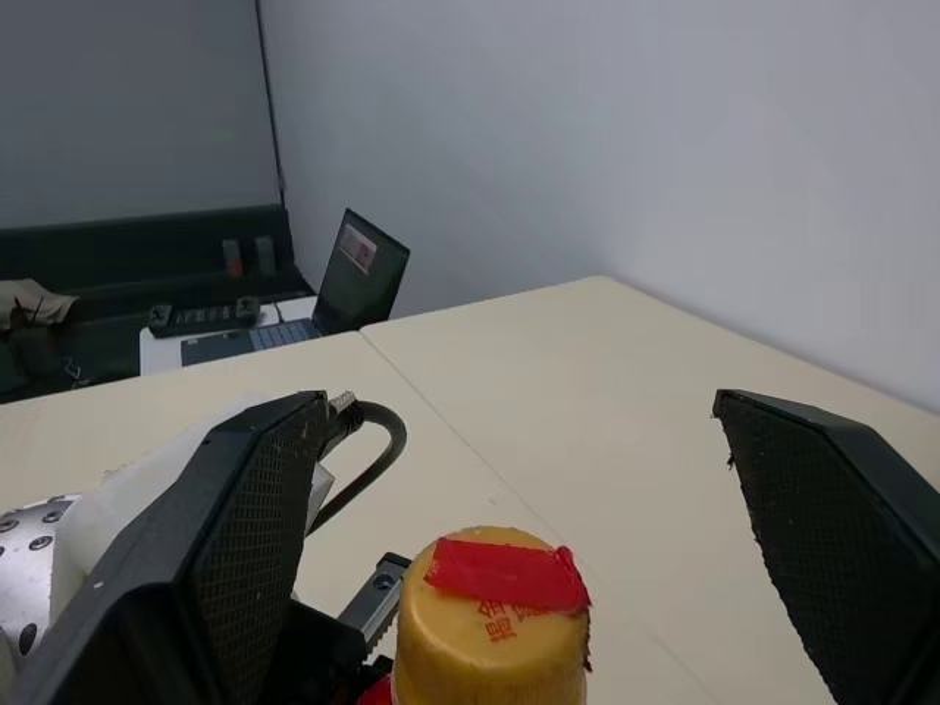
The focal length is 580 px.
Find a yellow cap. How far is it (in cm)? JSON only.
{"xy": [467, 652], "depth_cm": 8.6}
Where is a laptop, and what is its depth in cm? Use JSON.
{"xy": [363, 275], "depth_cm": 91.1}
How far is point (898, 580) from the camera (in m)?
0.061
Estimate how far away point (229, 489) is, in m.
0.066
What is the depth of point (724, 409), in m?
0.100
